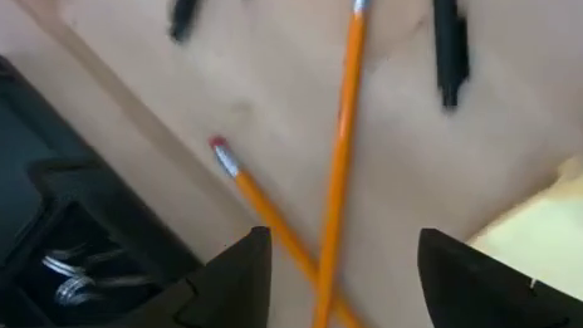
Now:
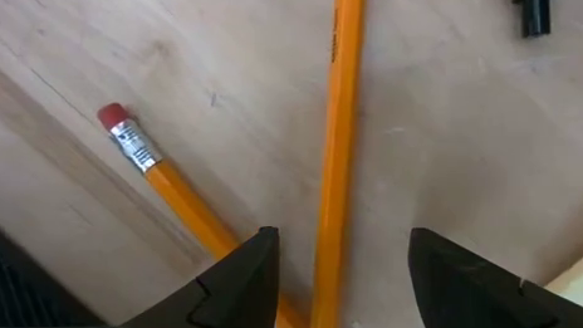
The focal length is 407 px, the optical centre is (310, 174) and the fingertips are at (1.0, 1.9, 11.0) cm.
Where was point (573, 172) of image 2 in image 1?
[473, 183]
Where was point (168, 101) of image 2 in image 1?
[247, 136]
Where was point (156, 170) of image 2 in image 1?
[238, 174]
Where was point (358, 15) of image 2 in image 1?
[354, 93]
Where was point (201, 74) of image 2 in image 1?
[266, 122]
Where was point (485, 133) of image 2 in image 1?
[424, 159]
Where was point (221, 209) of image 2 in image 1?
[272, 197]
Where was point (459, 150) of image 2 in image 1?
[409, 168]
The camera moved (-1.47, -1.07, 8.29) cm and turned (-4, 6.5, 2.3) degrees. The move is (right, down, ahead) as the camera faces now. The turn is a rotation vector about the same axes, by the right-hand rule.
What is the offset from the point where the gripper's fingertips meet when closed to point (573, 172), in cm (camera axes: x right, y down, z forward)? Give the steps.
Match in image 1: (473, 183)
Lens distortion: small
Without the rotation = (473, 183) rotated by (4, -6.5, -2.3) degrees = (421, 149)
Parallax in x = 421 - 573 = -152 px
Pixels from centre = 421 - 310 = 111 px
Depth = (focal length * move right - pixels from centre * move ahead) / parallax = (407 * (-1.47) - 111 * 8.29) / (-152) = (-598.29 - 920.19) / (-152) = -1518.48 / (-152) = 10.0 cm
Right of the camera = (x - centre x) * depth / focal length = (573 - 310) * 10.0 / 407 = 6.5 cm
Down from the camera = (y - centre y) * depth / focal length = (172 - 174) * 10.0 / 407 = 0.0 cm
Offset = (right, down, depth) - fingertips = (6.5, 0.0, 10.0) - (1.0, 1.9, 11.0) = (5.5, -1.9, -1.0) cm
Between the fingers? no
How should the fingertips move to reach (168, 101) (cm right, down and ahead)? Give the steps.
Match in image 1: (247, 136)
Lens distortion: small
Without the rotation = (247, 136) rotated by (4, -6.5, -2.3) degrees = (196, 109)
Parallax in x = 196 - 168 = 28 px
Pixels from centre = 196 - 310 = -114 px
Depth = (focal length * move right - pixels from centre * move ahead) / parallax = (407 * (-1.47) - (-114) * 8.29) / 28 = (-598.29 - (-945.06)) / 28 = 346.77 / 28 = 12.4 cm
Right of the camera = (x - centre x) * depth / focal length = (168 - 310) * 12.4 / 407 = -4.3 cm
Down from the camera = (y - centre y) * depth / focal length = (101 - 174) * 12.4 / 407 = -2.2 cm
Offset = (right, down, depth) - fingertips = (-4.3, -2.2, 12.4) - (1.0, 1.9, 11.0) = (-5.3, -4.1, 1.4) cm
Between the fingers? no
